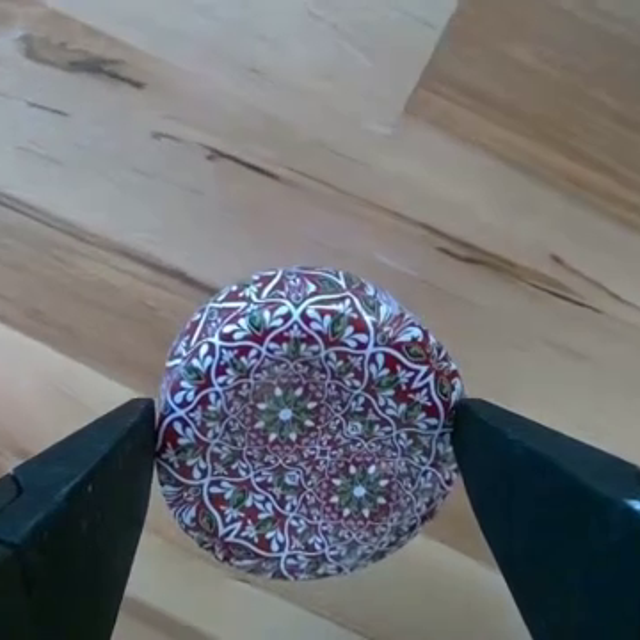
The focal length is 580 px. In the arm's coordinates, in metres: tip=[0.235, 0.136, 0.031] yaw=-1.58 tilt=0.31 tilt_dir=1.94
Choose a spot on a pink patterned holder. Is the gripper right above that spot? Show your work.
Pink patterned holder: pixel (310, 418)
Where the gripper would land: (318, 420)
Gap right in the picture ≈ 0.000 m
Gap up in the picture ≈ 0.003 m
Picture right, in the arm's axes = (cos(yaw), sin(yaw)) = (cos(-1.58), sin(-1.58)) = (-0.009, -1.000)
Picture up, in the arm's axes = (-sin(yaw), cos(yaw)) = (1.000, -0.009)
Move = gap right * picture right + gap up * picture up = 0.000 * (-0.009, -1.000) + 0.003 * (1.000, -0.009) = (0.003, 0.000) m
Goal = tip + move = (0.235, 0.136) + (0.003, 0.000) = (0.238, 0.136) m
Length of the move = sqrt(0.003^2 + 0.000^2) = 0.003 m
Lined up (within 0.02 m)? 0.003 < 0.02, so yes
